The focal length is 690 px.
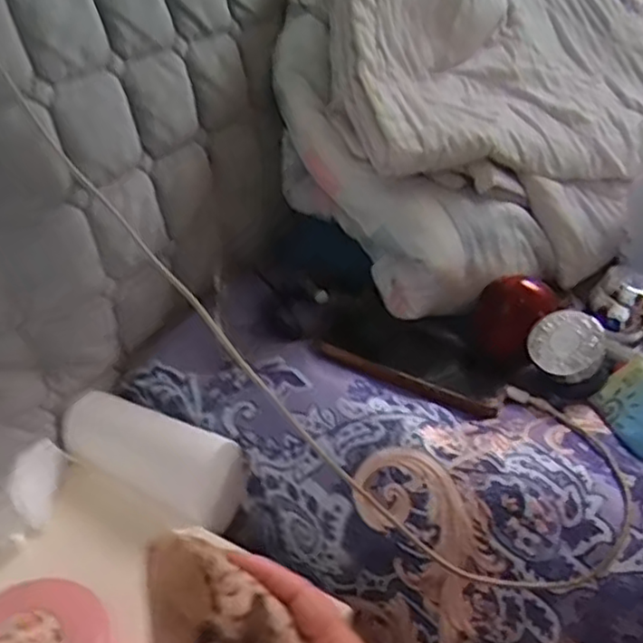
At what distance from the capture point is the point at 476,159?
0.58m

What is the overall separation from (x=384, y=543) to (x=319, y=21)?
0.47 meters

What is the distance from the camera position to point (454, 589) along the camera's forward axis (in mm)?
440

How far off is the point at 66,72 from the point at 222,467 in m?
0.29

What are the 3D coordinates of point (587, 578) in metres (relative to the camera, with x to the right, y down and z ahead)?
(0.162, 0.156, 0.414)

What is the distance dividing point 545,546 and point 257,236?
0.38 meters

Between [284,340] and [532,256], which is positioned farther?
[532,256]

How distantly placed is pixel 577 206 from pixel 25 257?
506mm

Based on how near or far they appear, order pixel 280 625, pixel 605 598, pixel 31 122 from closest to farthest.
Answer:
pixel 280 625 < pixel 605 598 < pixel 31 122

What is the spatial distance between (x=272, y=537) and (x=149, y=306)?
0.695ft

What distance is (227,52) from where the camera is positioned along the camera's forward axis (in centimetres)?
59.7

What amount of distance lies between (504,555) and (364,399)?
5.67 inches

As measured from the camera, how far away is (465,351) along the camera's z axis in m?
0.59

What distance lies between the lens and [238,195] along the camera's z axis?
0.64 meters

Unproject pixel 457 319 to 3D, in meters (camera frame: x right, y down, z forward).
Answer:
(0.117, -0.002, 0.588)

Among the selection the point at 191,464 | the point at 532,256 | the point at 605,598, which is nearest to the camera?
the point at 605,598

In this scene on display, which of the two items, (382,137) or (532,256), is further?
(532,256)

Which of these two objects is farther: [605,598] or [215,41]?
[215,41]

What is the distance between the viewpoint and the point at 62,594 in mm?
404

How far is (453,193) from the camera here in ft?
1.91

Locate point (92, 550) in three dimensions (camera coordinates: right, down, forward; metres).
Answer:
(-0.153, 0.154, 0.473)

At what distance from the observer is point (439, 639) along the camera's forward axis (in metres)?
0.44

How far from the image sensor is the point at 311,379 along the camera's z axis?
52.4 cm
